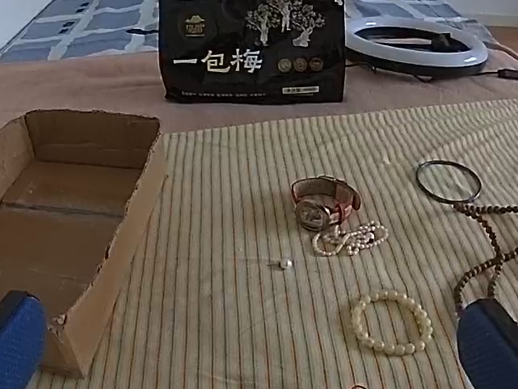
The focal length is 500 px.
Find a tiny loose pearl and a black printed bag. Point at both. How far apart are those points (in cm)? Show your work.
Tiny loose pearl: pixel (285, 264), depth: about 39.1 cm
Black printed bag: pixel (252, 43), depth: about 61.4 cm
Difference across the image: about 22.9 cm
Depth difference = 61.4 - 39.1 = 22.3 cm
Distance = sqrt(difference across the image^2 + depth difference^2) = sqrt(22.9^2 + 22.3^2) = 32.0 cm
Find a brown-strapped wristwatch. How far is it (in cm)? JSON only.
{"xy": [323, 200], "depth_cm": 45.9}
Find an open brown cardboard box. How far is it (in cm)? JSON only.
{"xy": [27, 229], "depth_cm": 42.6}
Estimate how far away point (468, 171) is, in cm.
49.0
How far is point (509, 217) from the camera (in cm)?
42.7
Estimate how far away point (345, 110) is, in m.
0.615
